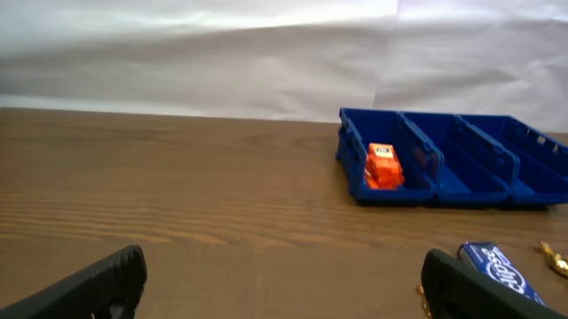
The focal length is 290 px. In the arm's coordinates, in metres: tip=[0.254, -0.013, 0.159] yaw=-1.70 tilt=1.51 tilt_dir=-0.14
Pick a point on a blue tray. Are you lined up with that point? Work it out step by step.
Blue tray: at (477, 159)
Going straight down, the gripper lands: below the picture
Gap right in the picture: about 0.286 m
Gap up in the picture: about 0.321 m
Picture right, in the arm's axes = (cos(yaw), sin(yaw)) = (cos(-1.70), sin(-1.70)) = (-0.129, -0.992)
Picture up, in the arm's axes = (-sin(yaw), cos(yaw)) = (0.992, -0.129)
Move = gap right * picture right + gap up * picture up = 0.286 * (-0.129, -0.992) + 0.321 * (0.992, -0.129) = (0.282, -0.325) m
New position = tip + move = (0.254, -0.013) + (0.282, -0.325) = (0.536, -0.338) m
Length of the move = sqrt(0.282^2 + (-0.325)^2) = 0.430 m
Lined up (within 0.02 m)? 0.430 >= 0.02, so no
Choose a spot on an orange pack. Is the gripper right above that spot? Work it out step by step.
Orange pack: at (383, 168)
Going straight down, the gripper lands: below the picture
Gap right in the picture: about 0.137 m
Gap up in the picture: about 0.279 m
Picture right, in the arm's axes = (cos(yaw), sin(yaw)) = (cos(-1.70), sin(-1.70)) = (-0.129, -0.992)
Picture up, in the arm's axes = (-sin(yaw), cos(yaw)) = (0.992, -0.129)
Move = gap right * picture right + gap up * picture up = 0.137 * (-0.129, -0.992) + 0.279 * (0.992, -0.129) = (0.259, -0.172) m
New position = tip + move = (0.254, -0.013) + (0.259, -0.172) = (0.513, -0.185) m
Length of the move = sqrt(0.259^2 + (-0.172)^2) = 0.311 m
Lined up (within 0.02 m)? 0.311 >= 0.02, so no
